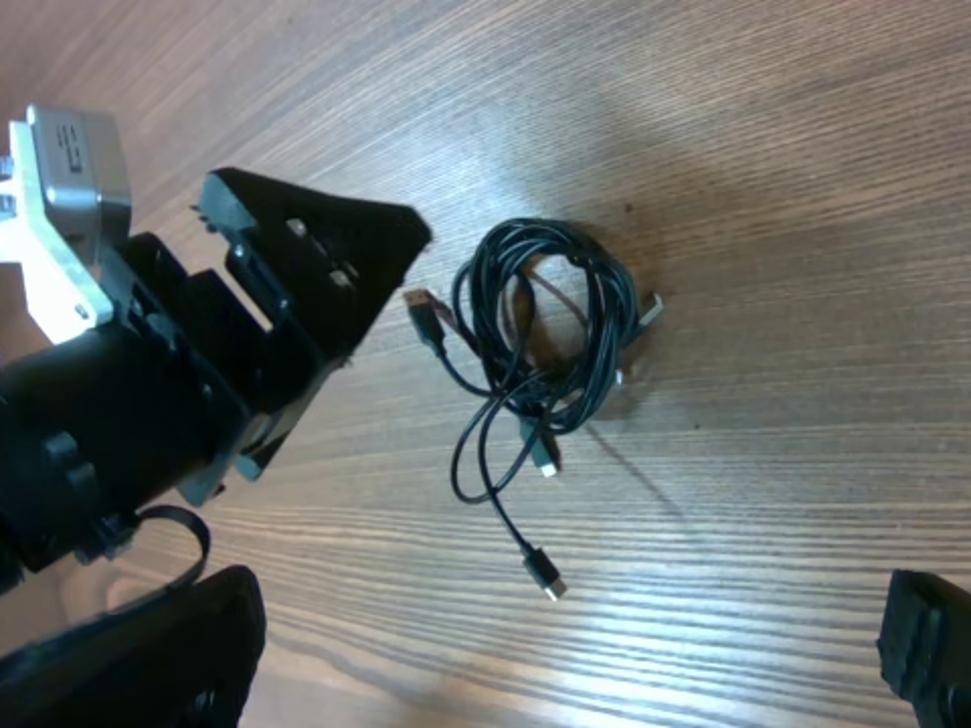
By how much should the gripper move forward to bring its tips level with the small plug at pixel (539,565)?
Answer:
about 213 millimeters
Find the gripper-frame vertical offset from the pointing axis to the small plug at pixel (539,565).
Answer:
down: 182 millimeters
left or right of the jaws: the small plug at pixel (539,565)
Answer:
left
